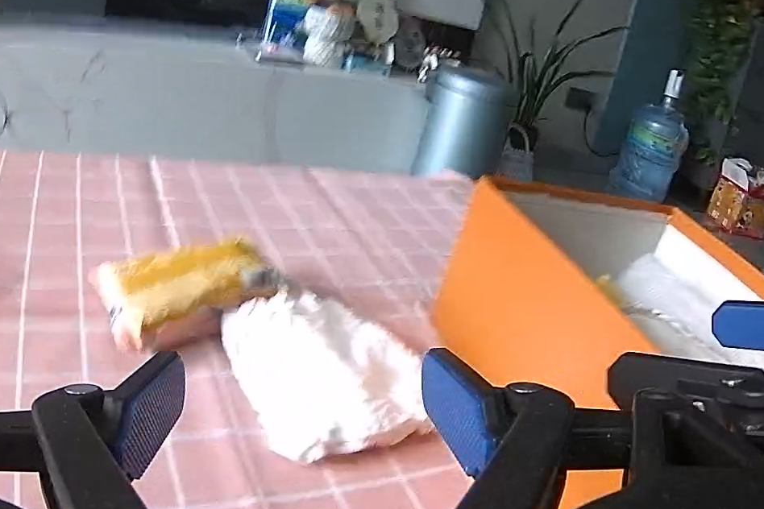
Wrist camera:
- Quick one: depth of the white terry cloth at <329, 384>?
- 315mm.
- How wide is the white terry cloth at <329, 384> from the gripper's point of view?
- 103mm.
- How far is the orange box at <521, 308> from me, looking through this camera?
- 326mm.
